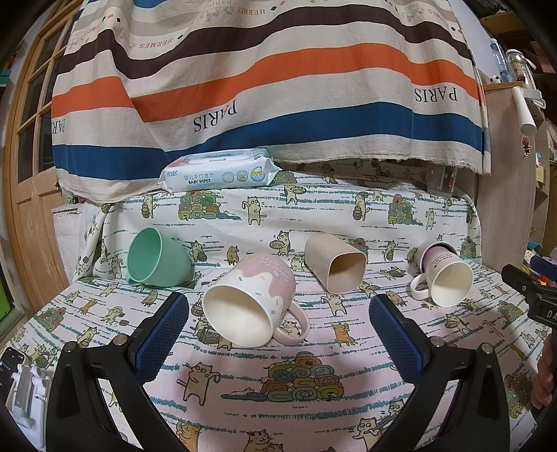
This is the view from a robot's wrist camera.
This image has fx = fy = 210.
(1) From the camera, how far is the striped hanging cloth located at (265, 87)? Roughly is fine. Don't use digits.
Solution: Thirty-six centimetres
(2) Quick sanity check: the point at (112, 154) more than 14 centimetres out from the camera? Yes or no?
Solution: Yes
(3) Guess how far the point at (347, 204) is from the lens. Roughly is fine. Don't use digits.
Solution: Thirty-eight centimetres
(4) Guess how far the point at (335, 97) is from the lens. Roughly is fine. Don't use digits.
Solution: Thirty-five centimetres
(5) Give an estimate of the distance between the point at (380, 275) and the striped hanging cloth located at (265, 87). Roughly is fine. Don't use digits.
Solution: Forty-three centimetres
